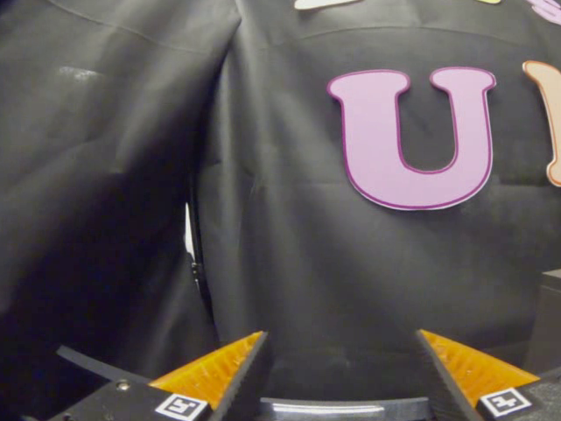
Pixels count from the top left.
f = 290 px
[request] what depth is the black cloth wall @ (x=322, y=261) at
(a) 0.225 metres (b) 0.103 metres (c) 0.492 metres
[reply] c
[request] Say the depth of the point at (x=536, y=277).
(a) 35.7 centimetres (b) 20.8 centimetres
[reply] a
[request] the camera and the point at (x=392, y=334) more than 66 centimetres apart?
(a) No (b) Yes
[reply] a
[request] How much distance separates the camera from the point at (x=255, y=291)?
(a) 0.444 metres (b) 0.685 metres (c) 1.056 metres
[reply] a
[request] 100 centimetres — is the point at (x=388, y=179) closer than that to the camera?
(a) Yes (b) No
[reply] a
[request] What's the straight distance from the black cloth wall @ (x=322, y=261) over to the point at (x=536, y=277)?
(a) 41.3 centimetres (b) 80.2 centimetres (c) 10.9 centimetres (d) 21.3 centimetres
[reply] a
